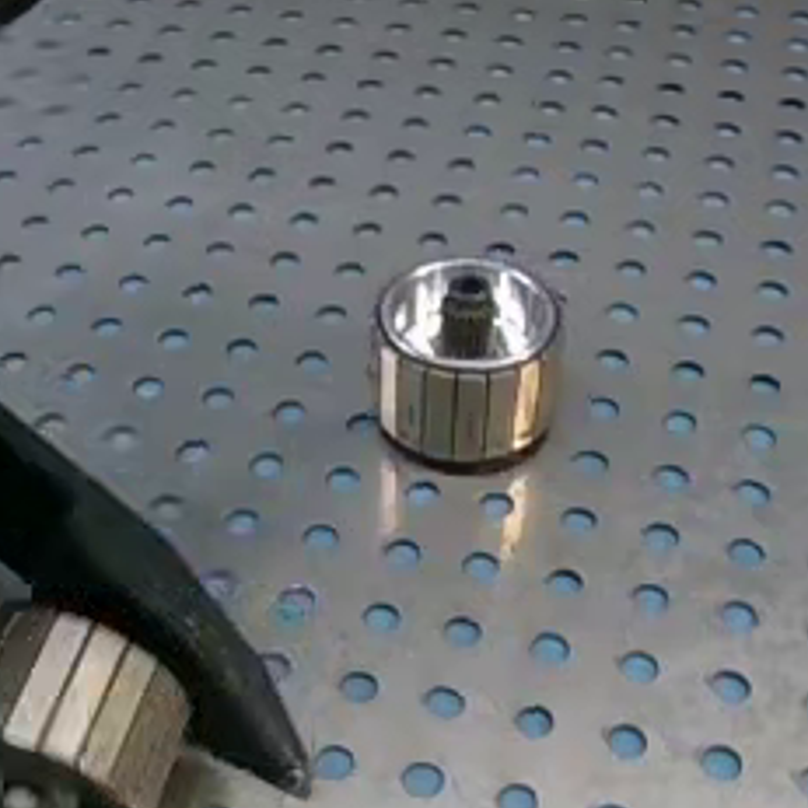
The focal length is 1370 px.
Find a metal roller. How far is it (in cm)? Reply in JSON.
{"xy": [463, 327], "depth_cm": 25.1}
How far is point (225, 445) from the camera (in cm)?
27.0
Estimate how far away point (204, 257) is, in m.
0.310
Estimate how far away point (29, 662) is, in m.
0.204
